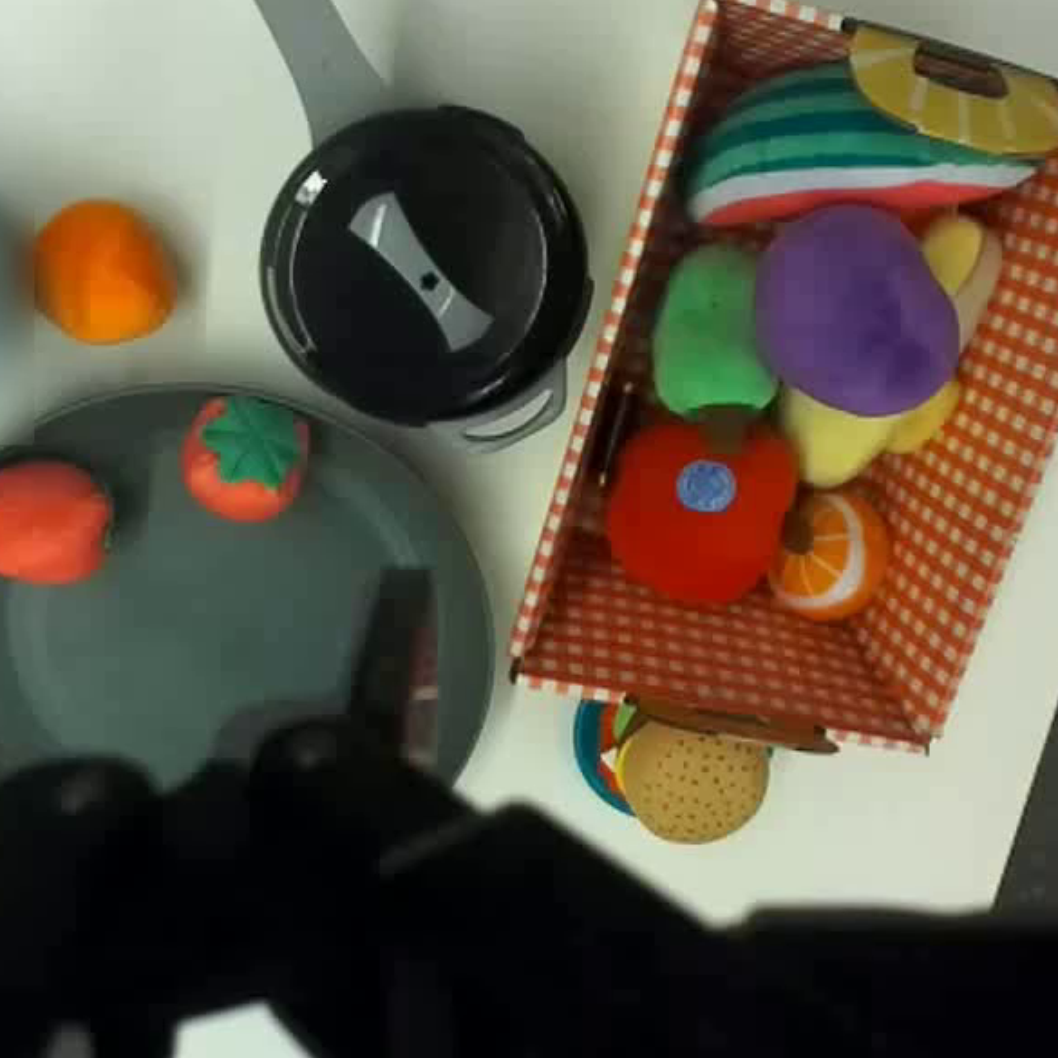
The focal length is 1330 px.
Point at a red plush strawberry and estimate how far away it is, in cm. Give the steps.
Position in the image: (246, 436)
Edge pixels: (223, 517), (262, 400)
Size in pixels = sqrt((262 - 223)^2 + (517 - 400)^2) = 123 px
Real size ≈ 4.9 cm
Distance from the camera = focal length * real size / size in pixels = 1330 * 4.9 / 123 = 53.0 cm
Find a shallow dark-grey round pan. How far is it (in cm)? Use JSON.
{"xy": [127, 662], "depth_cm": 59.8}
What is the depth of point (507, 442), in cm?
51.4
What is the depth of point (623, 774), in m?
0.583
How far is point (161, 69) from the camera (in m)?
0.525
